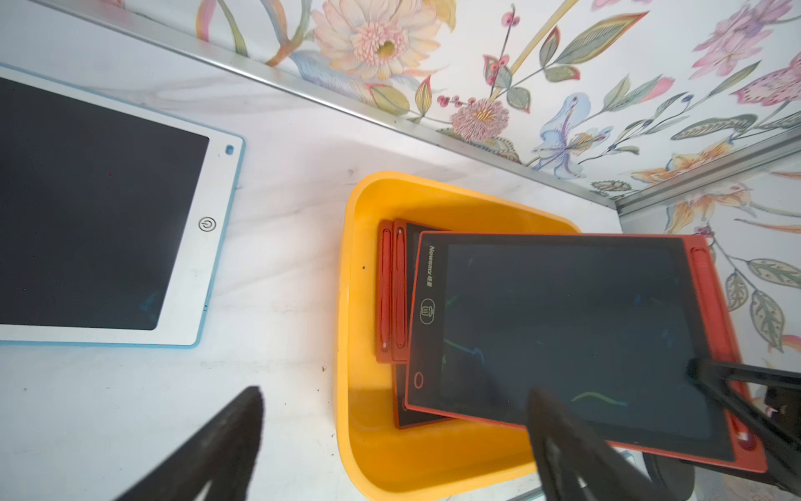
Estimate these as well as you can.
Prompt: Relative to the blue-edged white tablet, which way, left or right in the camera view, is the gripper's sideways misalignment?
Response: right

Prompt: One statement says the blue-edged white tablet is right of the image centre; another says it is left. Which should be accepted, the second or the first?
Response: the second

